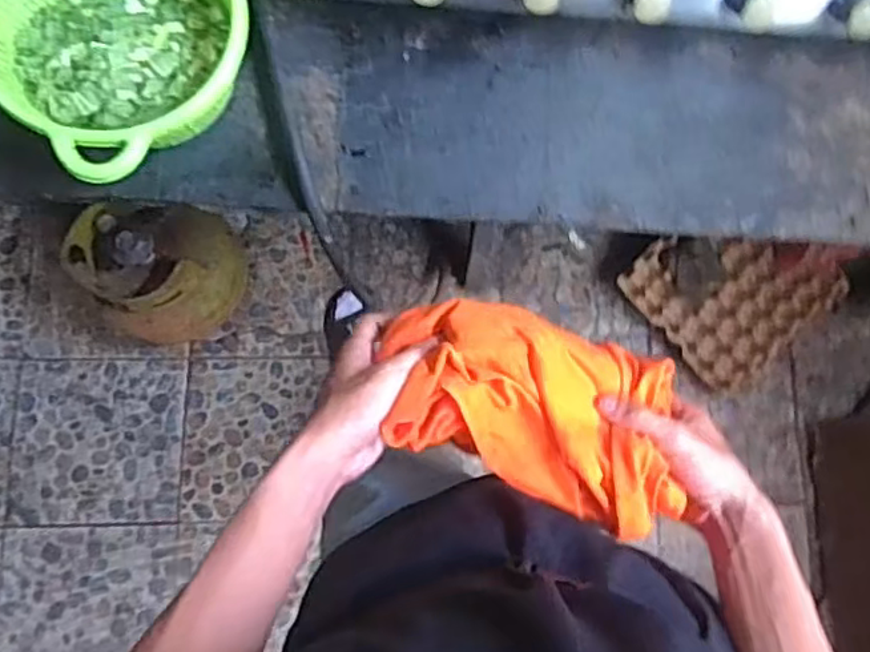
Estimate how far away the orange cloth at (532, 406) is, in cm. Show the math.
Edge pixels: (378, 357), (662, 458)
Real span ≈ 22.8 cm
Span in pixels = √((662 - 378)² + (458 - 357)²) = 301 px
Focal length ≈ 750 px
Distance from the camera = focal length · real span / span in pixels = 750 · 22.8 / 301 = 56.8 cm
